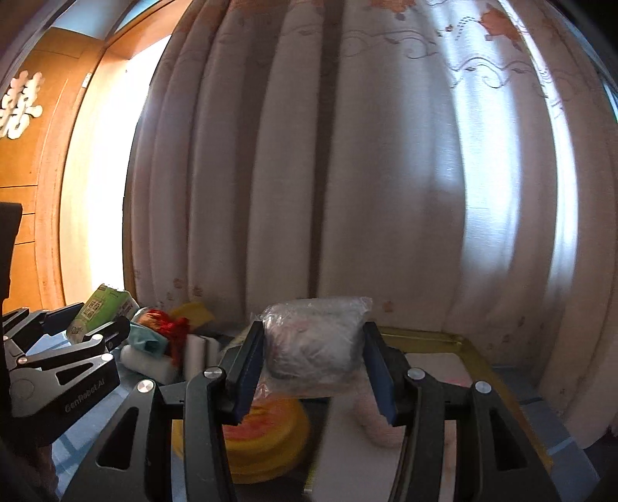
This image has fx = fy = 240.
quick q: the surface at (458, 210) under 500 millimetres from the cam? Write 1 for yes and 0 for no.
1
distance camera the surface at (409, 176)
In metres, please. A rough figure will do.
Roughly 0.27 metres from the viewpoint.
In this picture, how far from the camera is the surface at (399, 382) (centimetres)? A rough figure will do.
Approximately 7 centimetres.
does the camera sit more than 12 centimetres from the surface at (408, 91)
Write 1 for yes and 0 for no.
1
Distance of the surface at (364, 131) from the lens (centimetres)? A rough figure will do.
The depth is 27 centimetres.
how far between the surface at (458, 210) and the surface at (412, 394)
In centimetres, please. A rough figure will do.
It's about 28 centimetres.
